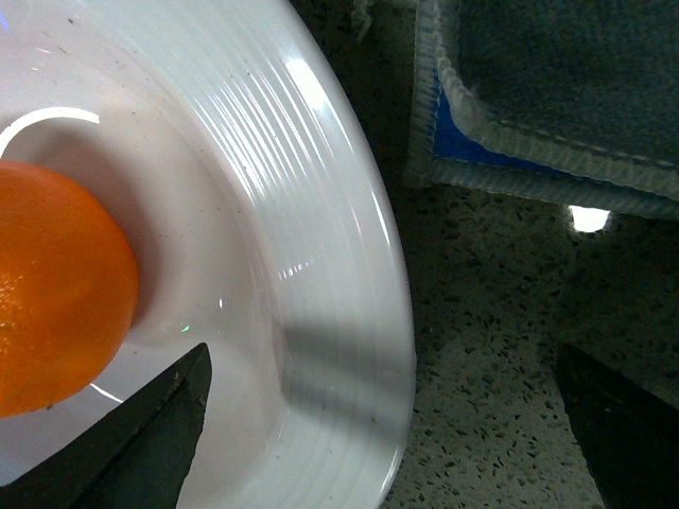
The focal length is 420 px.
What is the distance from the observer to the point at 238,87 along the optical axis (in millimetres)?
73

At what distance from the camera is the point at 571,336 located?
10.5cm

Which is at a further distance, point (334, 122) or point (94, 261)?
point (94, 261)

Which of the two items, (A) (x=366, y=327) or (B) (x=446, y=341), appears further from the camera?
(B) (x=446, y=341)

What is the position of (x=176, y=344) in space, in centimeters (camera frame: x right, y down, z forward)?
(-5.3, 2.8, 13.7)

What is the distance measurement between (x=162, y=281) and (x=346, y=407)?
7.2 cm

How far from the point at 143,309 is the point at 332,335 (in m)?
0.079

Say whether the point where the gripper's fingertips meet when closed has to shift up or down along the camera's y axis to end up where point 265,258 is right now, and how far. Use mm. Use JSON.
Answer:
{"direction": "up", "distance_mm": 23}

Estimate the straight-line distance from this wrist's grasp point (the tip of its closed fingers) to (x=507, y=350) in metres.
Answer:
0.038

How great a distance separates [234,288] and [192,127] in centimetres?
5.2

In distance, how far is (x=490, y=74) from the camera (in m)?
0.079

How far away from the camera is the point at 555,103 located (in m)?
0.079

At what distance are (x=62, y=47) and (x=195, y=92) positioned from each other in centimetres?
5.0

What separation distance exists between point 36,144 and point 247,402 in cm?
9.9

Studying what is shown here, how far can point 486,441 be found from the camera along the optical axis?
0.124 metres

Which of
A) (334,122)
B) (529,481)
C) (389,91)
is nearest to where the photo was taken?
(334,122)

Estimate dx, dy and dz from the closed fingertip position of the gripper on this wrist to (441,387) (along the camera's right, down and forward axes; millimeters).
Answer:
(22, 15, 22)

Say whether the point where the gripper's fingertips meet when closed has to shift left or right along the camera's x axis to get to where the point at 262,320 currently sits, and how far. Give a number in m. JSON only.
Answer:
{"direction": "left", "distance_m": 0.029}

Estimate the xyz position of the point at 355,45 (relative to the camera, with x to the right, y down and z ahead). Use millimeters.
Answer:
(4, -49, 96)

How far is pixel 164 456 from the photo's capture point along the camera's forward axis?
0.079 metres

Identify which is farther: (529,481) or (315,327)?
(529,481)

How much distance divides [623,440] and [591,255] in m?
0.040

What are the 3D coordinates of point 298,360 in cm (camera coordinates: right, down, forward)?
(-0.9, 2.2, 9.4)

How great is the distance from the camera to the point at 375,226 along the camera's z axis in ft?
0.241

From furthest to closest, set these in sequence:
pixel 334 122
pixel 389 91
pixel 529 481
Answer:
pixel 529 481, pixel 389 91, pixel 334 122

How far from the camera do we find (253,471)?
0.384ft

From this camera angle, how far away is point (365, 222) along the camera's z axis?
0.074m
